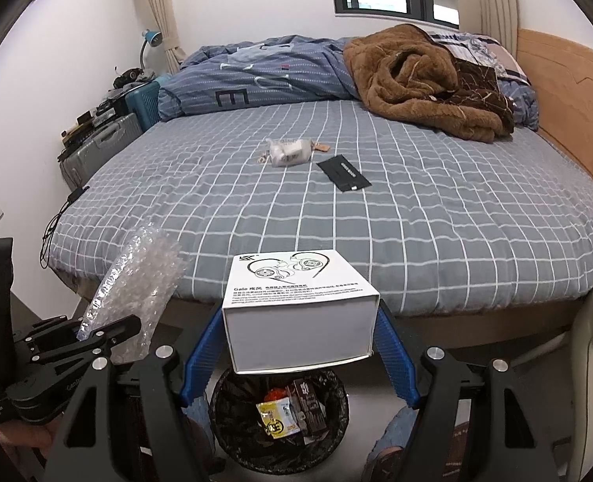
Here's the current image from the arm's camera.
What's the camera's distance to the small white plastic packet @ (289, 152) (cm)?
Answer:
Roughly 46.0 cm.
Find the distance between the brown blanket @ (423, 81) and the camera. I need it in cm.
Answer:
Roughly 62.5 cm.
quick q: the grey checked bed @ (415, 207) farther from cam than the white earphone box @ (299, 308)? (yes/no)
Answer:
Yes.
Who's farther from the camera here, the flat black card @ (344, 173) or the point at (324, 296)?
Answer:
The flat black card @ (344, 173).
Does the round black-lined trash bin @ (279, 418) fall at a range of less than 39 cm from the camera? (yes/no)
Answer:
No.
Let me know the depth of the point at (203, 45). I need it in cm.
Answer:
Roughly 102.8 cm.
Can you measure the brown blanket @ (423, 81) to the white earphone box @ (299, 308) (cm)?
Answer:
Roughly 89.9 cm.
